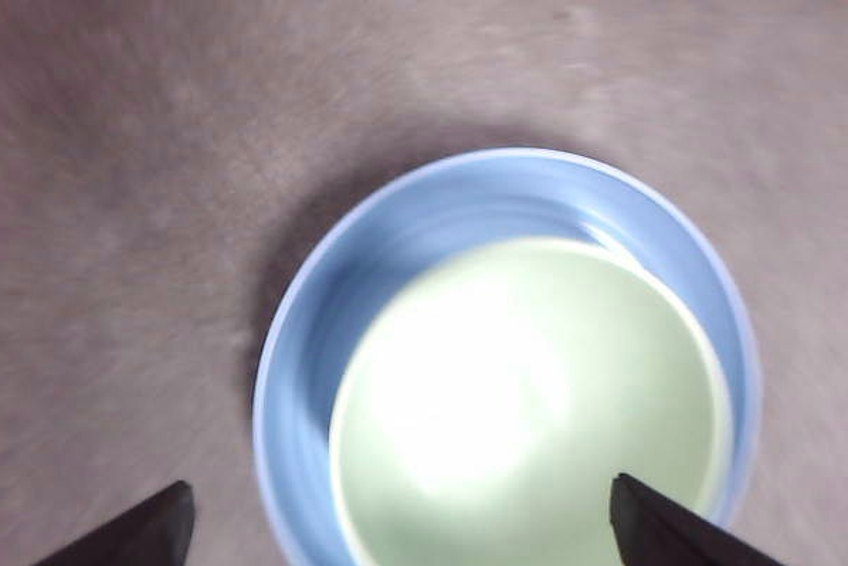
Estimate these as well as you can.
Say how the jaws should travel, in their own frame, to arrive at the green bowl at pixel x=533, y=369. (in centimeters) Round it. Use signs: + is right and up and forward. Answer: [5, -3, 14]
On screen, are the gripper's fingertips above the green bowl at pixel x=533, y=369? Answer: no
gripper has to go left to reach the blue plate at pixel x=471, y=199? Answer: no
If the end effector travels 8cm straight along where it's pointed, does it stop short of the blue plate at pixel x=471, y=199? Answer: yes
